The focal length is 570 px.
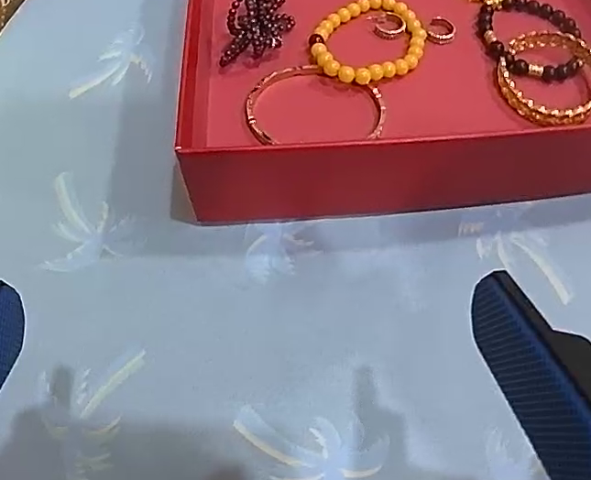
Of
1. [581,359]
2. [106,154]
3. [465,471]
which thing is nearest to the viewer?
[581,359]

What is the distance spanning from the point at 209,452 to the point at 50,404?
60 mm

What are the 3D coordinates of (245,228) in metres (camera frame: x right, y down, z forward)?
(-0.020, -0.004, 0.222)

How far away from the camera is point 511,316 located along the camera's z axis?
0.310 ft

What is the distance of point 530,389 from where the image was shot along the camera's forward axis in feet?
0.287

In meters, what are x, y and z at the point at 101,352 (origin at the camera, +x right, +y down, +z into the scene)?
(-0.070, 0.044, 0.197)

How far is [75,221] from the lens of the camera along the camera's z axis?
0.726 ft

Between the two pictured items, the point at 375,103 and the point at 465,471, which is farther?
the point at 375,103

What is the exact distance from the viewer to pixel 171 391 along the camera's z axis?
19.2cm

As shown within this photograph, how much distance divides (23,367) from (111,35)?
0.584 ft

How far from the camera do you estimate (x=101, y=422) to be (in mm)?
185

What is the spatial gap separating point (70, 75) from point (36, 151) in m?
0.048

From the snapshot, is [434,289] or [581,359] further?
[434,289]

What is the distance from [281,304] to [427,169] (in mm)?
71

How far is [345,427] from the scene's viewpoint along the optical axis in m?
0.187

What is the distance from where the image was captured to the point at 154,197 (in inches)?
8.96

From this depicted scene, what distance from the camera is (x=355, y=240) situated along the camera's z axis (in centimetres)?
21.9

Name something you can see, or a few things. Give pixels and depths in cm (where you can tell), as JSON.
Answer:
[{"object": "black bead bracelet", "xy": [531, 44]}, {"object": "dark beaded knot", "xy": [257, 23], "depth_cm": 26.4}, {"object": "yellow bead bracelet", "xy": [366, 46]}, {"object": "table", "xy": [243, 346], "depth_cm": 20.0}, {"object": "thin gold bangle", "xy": [311, 108]}, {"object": "shallow red box", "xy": [454, 168], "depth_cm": 19.6}]
